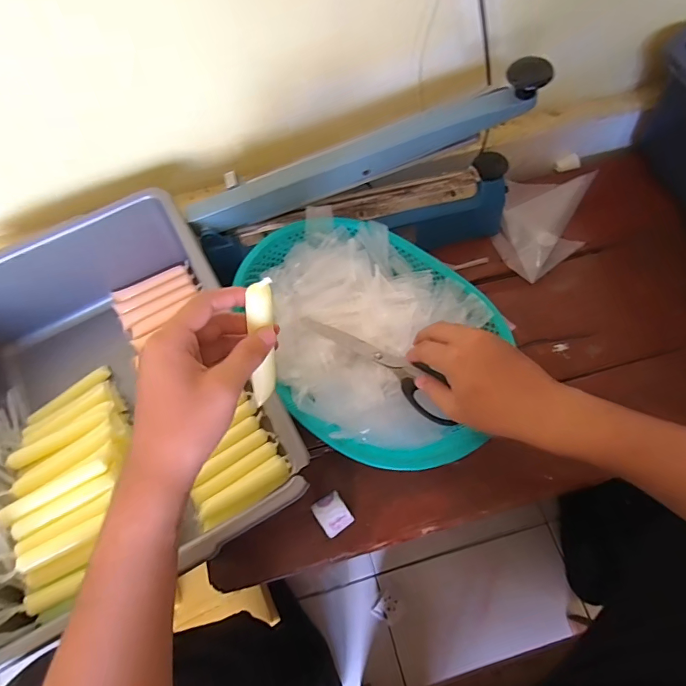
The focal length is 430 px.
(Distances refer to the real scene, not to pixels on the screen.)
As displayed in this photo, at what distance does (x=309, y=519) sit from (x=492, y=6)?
60.8cm

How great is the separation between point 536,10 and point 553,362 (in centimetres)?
42.5

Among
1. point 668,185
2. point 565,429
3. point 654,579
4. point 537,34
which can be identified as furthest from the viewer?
point 668,185

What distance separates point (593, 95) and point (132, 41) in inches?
29.05

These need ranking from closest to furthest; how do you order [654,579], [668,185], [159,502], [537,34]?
[159,502]
[654,579]
[537,34]
[668,185]

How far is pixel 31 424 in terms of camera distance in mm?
500

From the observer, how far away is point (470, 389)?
0.34 meters

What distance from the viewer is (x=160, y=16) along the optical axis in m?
0.72

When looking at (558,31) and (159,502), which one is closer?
(159,502)

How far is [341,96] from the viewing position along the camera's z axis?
57.4 centimetres

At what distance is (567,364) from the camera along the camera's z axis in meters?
0.53

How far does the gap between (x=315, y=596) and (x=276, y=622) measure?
105 millimetres

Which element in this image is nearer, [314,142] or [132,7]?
[314,142]

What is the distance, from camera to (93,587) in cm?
23.6

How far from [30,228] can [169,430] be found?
1.558 feet

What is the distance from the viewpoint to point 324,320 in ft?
1.60

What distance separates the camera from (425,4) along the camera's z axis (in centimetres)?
47.7

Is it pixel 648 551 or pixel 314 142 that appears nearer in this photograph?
pixel 648 551

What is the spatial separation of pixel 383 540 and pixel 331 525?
2.51 inches

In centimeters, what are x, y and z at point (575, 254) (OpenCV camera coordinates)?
(29.9, -11.3, 55.4)

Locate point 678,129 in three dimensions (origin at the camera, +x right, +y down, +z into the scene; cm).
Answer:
(43.8, -27.9, 56.2)

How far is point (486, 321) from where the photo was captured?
46.1 cm

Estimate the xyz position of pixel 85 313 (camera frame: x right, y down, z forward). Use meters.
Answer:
(-0.355, -0.041, 0.595)
